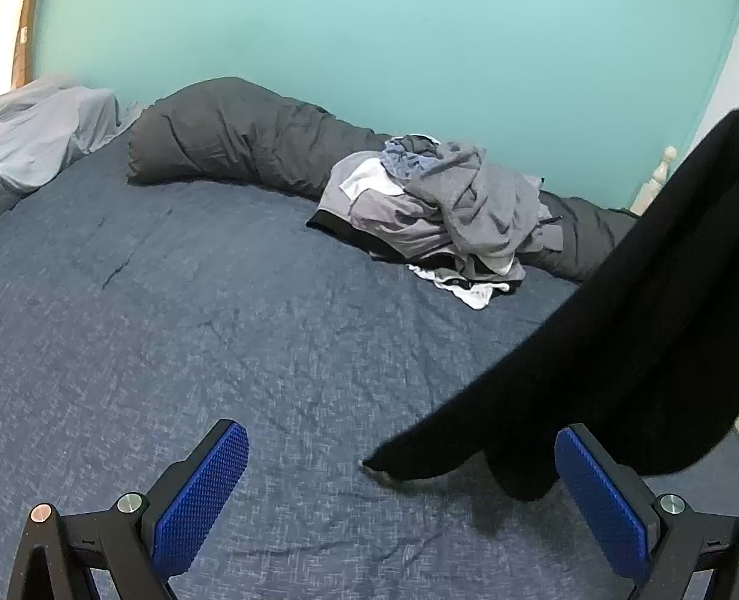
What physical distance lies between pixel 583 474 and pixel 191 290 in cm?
62.1

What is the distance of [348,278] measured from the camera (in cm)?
74.0

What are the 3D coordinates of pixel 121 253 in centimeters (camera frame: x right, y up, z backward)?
(-46.7, 9.1, -59.1)

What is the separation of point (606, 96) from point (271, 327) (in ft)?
4.42

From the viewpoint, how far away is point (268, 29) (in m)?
0.95

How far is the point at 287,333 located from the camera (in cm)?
58.0

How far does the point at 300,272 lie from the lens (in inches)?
27.88

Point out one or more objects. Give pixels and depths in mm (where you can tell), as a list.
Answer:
- black garment [660, 312]
- blue bedspread [218, 323]: 549 mm
- rolled dark grey duvet [231, 136]: 804 mm

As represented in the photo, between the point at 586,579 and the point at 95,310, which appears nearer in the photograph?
the point at 586,579

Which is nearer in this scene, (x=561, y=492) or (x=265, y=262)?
(x=561, y=492)

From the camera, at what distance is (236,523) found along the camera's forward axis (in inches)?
13.29

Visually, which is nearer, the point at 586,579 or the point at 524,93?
the point at 586,579

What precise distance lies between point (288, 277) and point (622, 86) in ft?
4.37

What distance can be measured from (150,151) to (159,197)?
0.12 m

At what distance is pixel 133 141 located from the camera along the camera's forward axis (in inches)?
28.58

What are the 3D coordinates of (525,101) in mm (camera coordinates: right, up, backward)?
(521, 690, -1078)

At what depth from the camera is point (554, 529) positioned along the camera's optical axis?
425 millimetres

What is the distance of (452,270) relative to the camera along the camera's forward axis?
831mm
